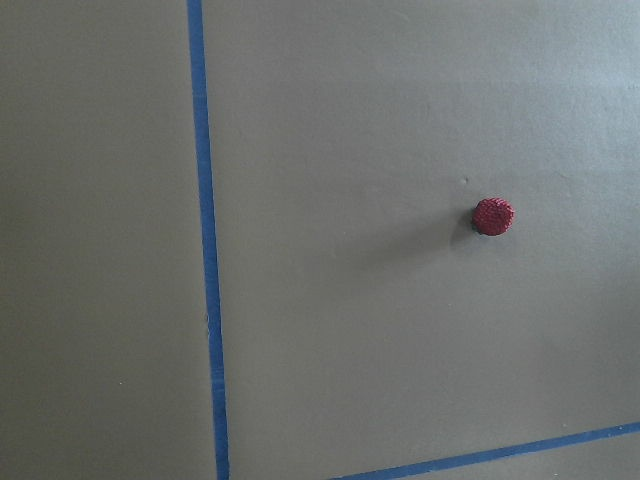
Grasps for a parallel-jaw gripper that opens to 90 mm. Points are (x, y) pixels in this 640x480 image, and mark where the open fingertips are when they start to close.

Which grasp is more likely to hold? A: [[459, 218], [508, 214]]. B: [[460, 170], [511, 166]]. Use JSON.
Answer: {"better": "A", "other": "misses"}

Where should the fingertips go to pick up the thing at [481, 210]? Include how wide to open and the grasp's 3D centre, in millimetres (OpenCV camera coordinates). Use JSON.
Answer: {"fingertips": [[451, 225], [516, 205]], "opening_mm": 60, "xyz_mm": [131, -22, 373]}

